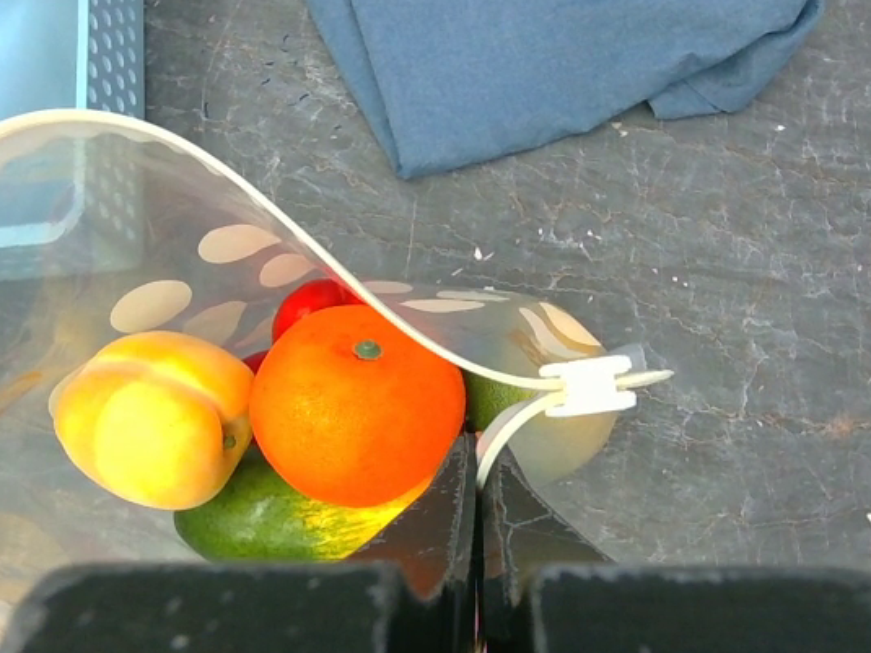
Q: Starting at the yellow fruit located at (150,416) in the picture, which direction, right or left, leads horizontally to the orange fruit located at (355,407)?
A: right
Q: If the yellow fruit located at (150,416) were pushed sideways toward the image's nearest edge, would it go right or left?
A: left
